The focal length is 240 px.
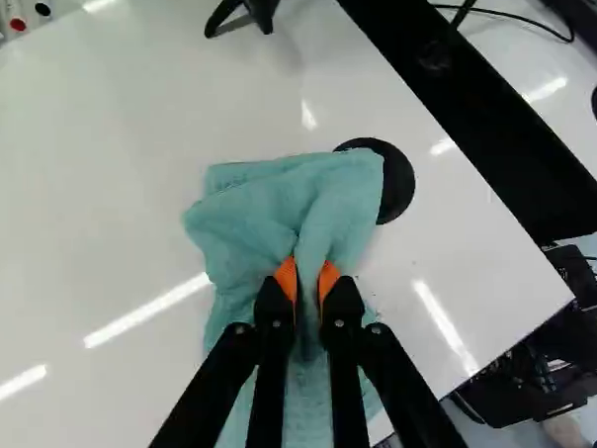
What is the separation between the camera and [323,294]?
0.448 feet

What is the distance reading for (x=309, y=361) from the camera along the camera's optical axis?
153 mm

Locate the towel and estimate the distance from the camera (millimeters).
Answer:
[267,216], 194 millimeters

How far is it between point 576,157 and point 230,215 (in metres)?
0.328

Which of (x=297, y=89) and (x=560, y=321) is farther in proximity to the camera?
(x=560, y=321)

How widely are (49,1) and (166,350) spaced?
0.458 metres

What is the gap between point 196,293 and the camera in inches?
8.01

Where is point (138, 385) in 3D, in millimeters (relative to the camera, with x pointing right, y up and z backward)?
(-128, -129, -188)

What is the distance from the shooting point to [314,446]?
0.527 feet

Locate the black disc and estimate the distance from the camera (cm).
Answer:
[398,187], 21.9 cm

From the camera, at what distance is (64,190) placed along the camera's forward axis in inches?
9.13

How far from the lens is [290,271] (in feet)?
0.485

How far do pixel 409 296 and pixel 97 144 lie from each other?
13.04 inches

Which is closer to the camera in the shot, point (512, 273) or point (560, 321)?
point (512, 273)

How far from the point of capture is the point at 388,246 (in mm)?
207

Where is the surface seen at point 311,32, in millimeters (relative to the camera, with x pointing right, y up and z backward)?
(15, 215, -268)

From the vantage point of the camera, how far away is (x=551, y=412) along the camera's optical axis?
0.660 metres

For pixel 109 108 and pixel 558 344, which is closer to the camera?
pixel 109 108

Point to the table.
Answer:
(109, 181)

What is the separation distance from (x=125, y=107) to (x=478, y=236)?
370mm
